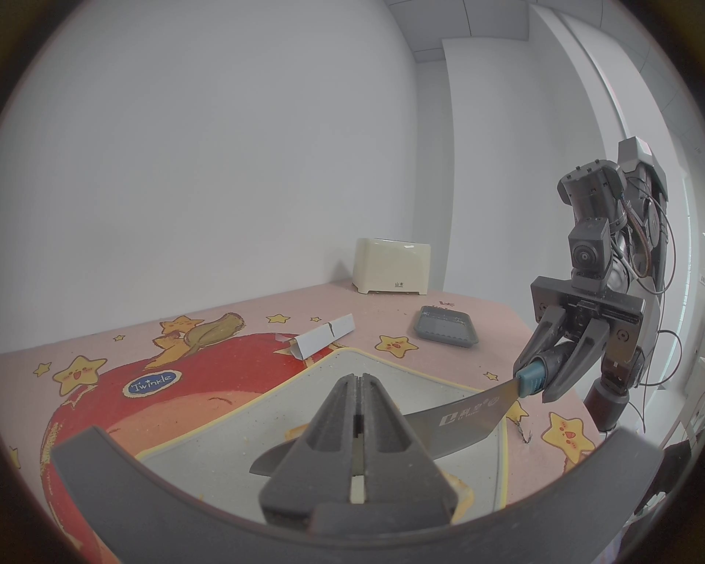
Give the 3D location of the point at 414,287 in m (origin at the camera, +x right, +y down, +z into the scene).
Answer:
(0.184, 0.020, 0.568)

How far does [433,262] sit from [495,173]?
0.77m

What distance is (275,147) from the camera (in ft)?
1.26

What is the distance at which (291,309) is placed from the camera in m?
0.38

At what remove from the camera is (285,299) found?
0.43 m

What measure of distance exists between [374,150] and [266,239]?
667 millimetres

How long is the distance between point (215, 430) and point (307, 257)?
48.2 centimetres

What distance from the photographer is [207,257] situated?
1.008ft

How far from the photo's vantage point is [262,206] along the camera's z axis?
1.291 ft

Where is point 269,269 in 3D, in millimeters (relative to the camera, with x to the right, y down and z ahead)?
(-201, -27, 440)

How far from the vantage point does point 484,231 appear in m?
1.09

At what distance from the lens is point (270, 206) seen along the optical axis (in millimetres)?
410

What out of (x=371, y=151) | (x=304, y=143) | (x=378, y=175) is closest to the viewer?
(x=304, y=143)

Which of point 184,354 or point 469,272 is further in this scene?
point 469,272

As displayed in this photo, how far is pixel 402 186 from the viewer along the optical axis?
3.593 ft

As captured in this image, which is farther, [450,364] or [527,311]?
[527,311]

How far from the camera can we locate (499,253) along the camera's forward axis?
1063mm

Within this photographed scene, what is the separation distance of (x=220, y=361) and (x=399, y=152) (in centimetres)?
124.3

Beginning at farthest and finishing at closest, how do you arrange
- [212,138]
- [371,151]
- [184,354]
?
[371,151] → [212,138] → [184,354]

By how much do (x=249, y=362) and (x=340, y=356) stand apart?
10.7cm

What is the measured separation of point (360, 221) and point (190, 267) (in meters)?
0.62

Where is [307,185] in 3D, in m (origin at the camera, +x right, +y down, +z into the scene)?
(-0.129, -0.266, 0.495)
